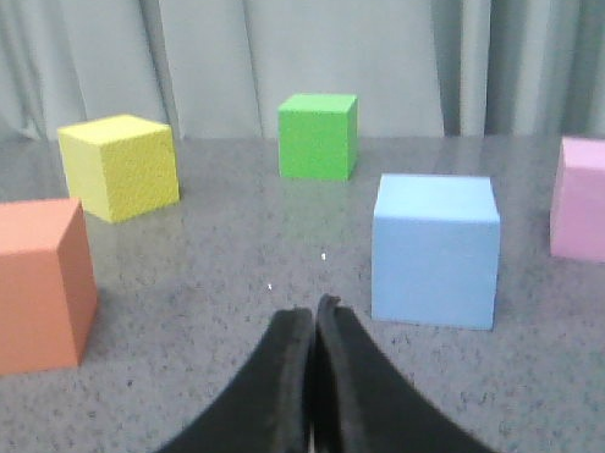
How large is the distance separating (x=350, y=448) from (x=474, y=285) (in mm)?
242

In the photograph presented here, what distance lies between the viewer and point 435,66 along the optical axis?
61.1 cm

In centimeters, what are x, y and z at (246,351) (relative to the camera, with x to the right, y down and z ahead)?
(-2.8, 6.2, 29.9)

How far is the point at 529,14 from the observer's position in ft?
1.972

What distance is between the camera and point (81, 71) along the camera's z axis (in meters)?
0.623

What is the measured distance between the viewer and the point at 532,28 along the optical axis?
0.605 metres

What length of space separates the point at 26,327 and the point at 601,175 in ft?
1.044

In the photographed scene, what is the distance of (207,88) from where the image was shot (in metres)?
0.622

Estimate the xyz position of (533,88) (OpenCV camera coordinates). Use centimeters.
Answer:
(24.3, -14.5, 62.6)

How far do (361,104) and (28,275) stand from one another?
43.0 cm

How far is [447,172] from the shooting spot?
1.737 ft

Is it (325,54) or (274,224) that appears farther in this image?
(325,54)

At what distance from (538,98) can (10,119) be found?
1.856 feet

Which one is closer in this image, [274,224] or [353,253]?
[353,253]

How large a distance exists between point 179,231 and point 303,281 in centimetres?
11.8

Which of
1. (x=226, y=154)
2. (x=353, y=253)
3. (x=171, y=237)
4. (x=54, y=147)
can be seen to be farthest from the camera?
(x=54, y=147)

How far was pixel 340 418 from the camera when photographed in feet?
0.268

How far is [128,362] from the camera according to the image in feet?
0.966

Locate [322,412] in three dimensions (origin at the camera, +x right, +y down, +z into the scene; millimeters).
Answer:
(3, 31, 100)

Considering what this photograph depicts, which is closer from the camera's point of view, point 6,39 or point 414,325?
point 414,325

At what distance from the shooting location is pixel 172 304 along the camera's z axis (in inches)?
13.41

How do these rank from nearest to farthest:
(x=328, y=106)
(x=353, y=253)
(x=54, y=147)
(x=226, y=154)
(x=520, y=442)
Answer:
(x=520, y=442) → (x=353, y=253) → (x=328, y=106) → (x=226, y=154) → (x=54, y=147)

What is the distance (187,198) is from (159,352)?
212mm
